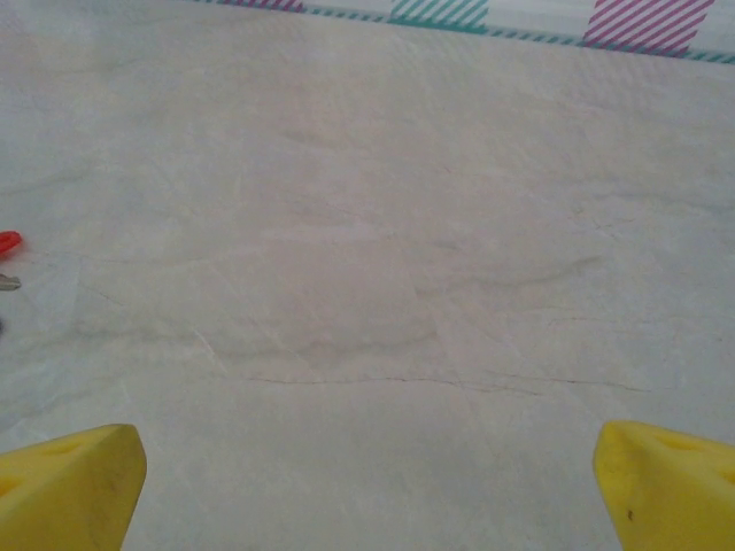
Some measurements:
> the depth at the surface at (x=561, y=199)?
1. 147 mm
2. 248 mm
2. 248 mm
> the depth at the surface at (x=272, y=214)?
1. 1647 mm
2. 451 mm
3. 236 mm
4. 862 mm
3. 236 mm
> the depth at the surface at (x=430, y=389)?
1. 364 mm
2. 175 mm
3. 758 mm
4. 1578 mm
2. 175 mm
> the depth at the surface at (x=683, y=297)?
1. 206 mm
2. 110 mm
1. 206 mm
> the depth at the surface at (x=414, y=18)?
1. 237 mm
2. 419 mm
2. 419 mm
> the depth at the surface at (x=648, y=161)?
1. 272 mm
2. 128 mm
1. 272 mm
